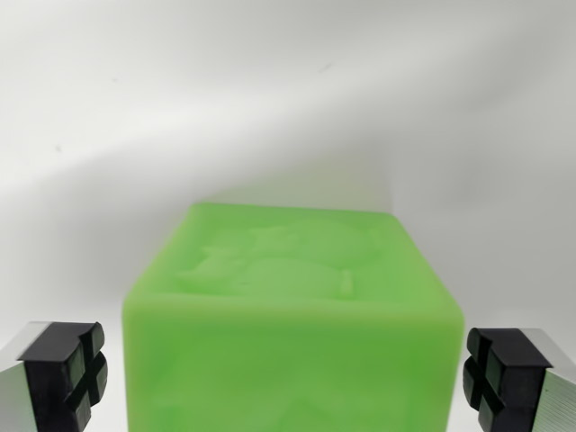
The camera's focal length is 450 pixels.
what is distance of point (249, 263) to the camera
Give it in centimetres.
8.9 centimetres
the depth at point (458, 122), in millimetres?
105 millimetres
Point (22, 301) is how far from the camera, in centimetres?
12.0 centimetres
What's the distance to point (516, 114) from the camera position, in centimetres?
10.5 centimetres
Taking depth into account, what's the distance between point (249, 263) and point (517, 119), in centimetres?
6.9 centimetres
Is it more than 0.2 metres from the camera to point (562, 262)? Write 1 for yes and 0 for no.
0
